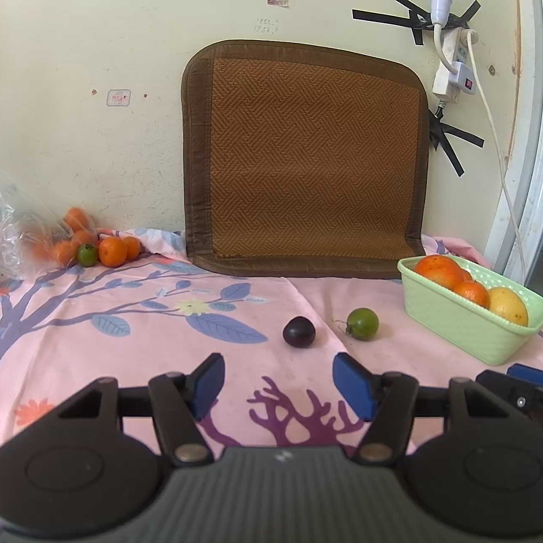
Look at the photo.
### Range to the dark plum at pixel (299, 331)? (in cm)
24.0 centimetres

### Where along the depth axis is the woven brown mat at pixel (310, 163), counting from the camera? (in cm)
42.0 centimetres

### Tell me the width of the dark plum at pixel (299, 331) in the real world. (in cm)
2.6 centimetres

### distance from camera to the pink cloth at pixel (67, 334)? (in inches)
8.0 inches

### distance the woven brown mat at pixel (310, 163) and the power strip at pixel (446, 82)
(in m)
0.286 metres

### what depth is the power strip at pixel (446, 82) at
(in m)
0.380 metres

